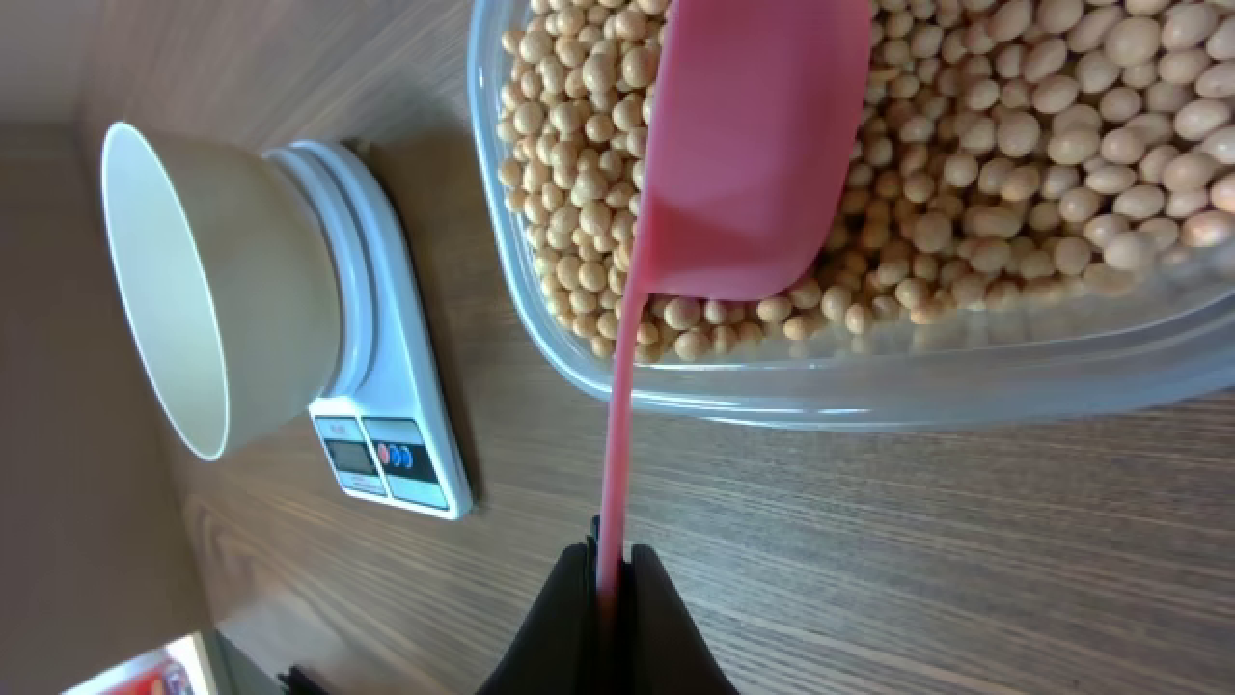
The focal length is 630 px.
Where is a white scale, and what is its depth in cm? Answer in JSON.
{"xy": [379, 408], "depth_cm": 34.8}
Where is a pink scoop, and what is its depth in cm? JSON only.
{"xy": [761, 83], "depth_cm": 10.0}
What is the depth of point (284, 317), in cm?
27.9
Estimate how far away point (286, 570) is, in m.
0.63
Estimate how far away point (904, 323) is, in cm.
12.1
